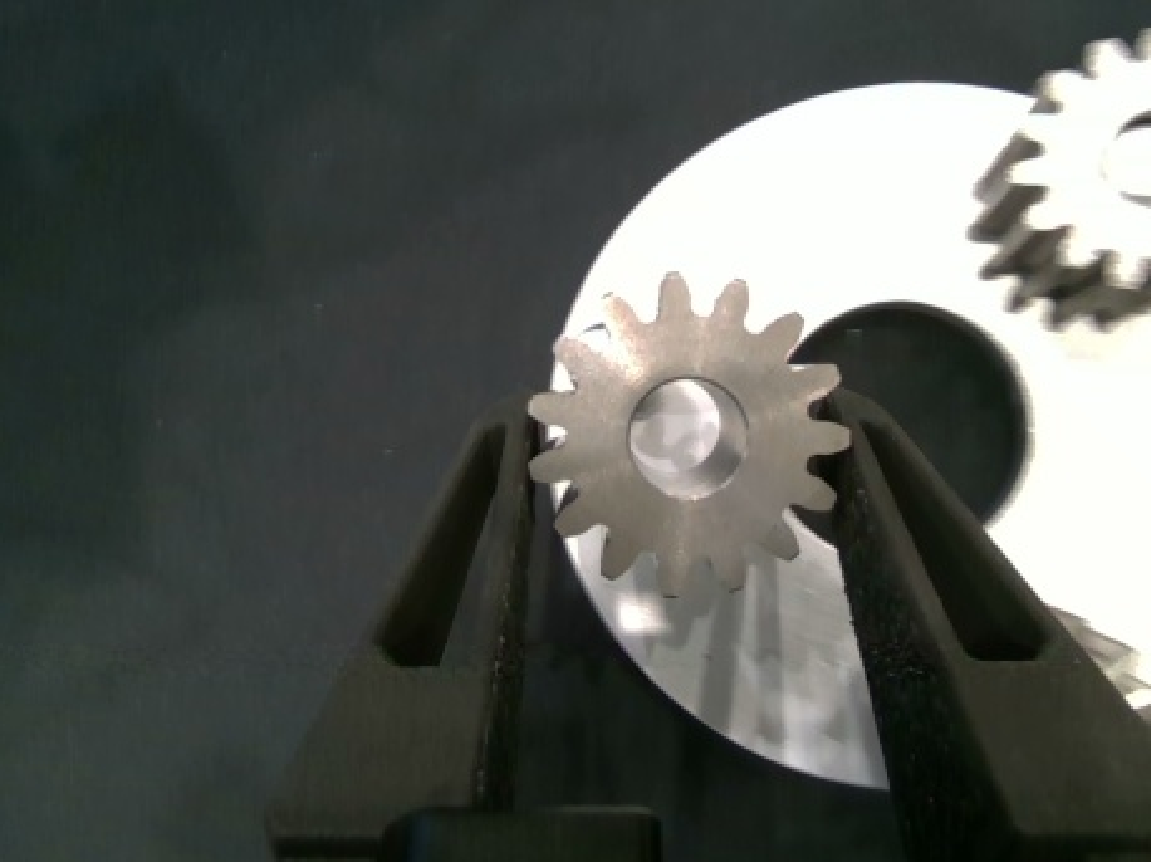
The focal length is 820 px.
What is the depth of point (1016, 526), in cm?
15.2
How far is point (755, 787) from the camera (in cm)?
16.9
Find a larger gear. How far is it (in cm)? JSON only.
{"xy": [692, 516], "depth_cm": 10.4}
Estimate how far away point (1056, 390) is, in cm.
15.1
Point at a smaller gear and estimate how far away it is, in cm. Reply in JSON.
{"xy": [1132, 204], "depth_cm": 12.8}
